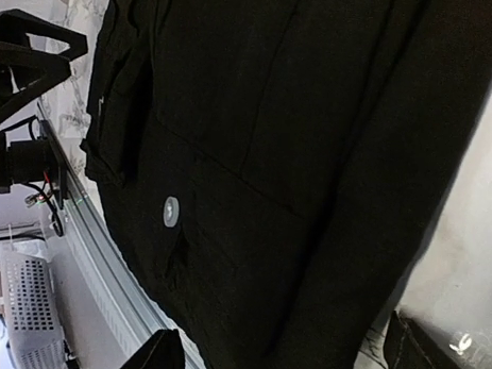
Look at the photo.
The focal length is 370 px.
For horizontal centring in the photo, must the grey button located at x=171, y=211 travel left or right?
Answer:
Right.
Does sliding the grey button located at x=171, y=211 across to the cloth located at x=295, y=64 bring it closer to the camera or take it farther from the camera?
Answer:
Closer.
Which way across the photo must the grey button located at x=171, y=211 be dragged so that it reaches the cloth located at x=295, y=64? Answer right or left.
Answer:
Right.
